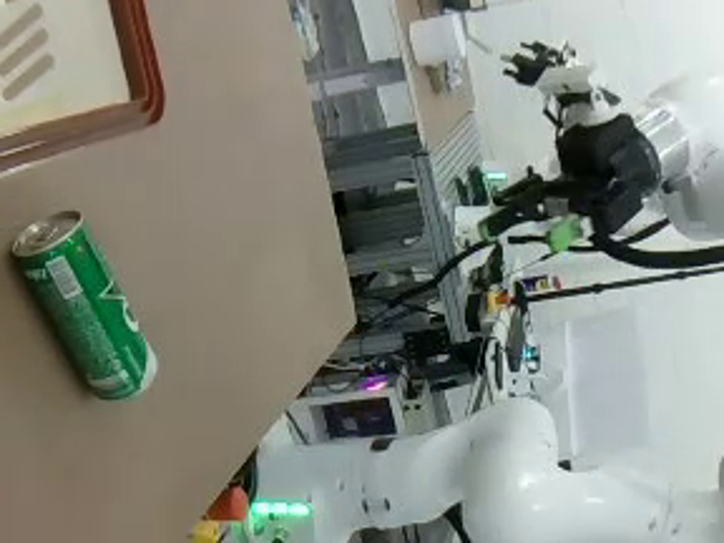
how far away is the spot at pixel (x=431, y=124) from the camera in this shot
Use feet. -> About 9.1 ft.
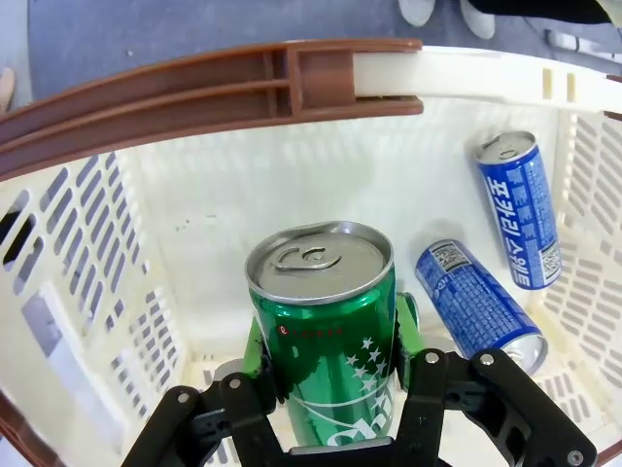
how far away is the spot at pixel (x=214, y=251) from the camera in this shot
Use feet. -> About 0.9 ft.
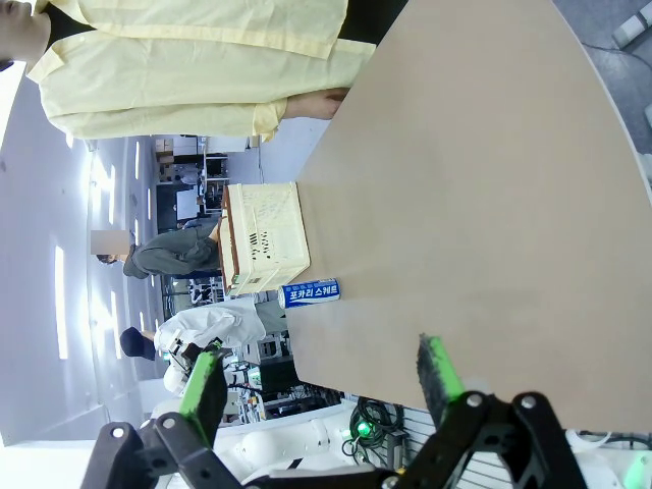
how far away is the can near (x=311, y=294) from the camera in this shot
Use feet. -> About 2.6 ft.
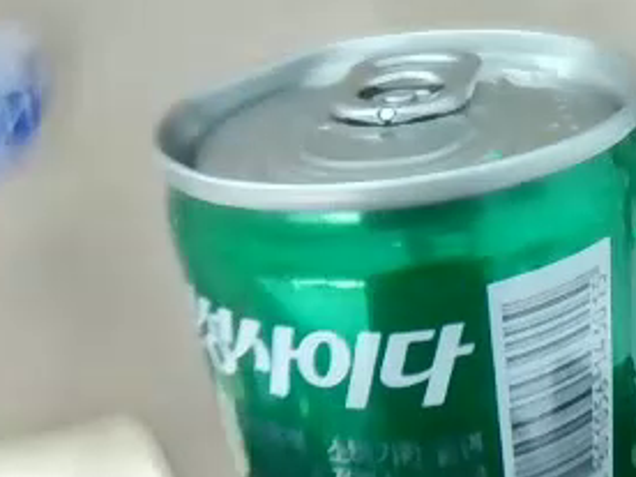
how far away is the spot at pixel (x=197, y=185) from the camera in this shot
Use feet. -> About 0.3 ft.
